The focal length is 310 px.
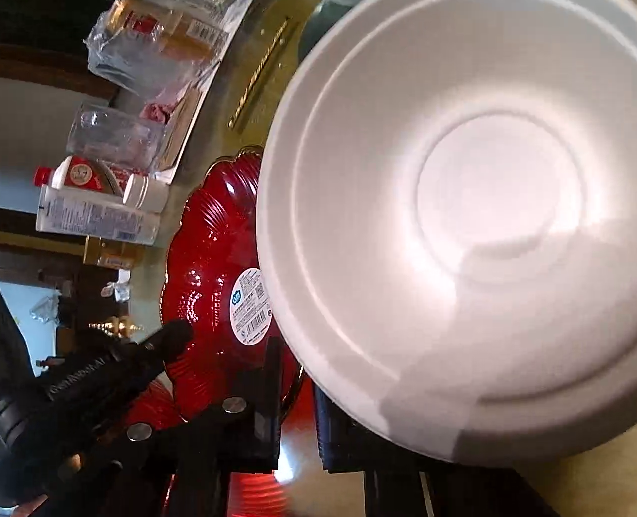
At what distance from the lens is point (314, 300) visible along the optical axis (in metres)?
0.084

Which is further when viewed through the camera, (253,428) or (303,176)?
(303,176)

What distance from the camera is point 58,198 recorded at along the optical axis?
24.7 centimetres

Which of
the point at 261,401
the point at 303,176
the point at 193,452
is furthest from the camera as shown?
the point at 303,176

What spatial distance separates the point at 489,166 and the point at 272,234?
0.250 ft

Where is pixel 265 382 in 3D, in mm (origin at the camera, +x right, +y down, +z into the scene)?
(-15, 37, 86)

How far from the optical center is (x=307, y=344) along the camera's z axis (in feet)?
0.243

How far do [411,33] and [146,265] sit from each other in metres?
0.464

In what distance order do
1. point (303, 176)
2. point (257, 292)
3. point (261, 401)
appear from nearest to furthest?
1. point (261, 401)
2. point (303, 176)
3. point (257, 292)

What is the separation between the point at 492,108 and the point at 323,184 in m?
0.068

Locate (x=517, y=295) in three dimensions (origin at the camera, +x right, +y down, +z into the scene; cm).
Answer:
(5.8, 1.0, 7.6)

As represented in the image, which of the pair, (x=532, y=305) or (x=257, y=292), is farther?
(x=257, y=292)

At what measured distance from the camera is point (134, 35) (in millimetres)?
259

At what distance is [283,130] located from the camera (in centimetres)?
9.8

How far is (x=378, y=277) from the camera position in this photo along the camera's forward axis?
0.307ft

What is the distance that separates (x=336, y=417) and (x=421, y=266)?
55 millimetres

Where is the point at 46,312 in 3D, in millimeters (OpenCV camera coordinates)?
(-1179, 223, 934)

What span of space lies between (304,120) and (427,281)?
67 mm

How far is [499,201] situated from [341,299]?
6.1 centimetres

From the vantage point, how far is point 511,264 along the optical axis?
8.3 cm

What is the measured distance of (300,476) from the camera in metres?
0.163

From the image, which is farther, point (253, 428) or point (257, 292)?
point (257, 292)

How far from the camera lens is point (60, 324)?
3.149 ft
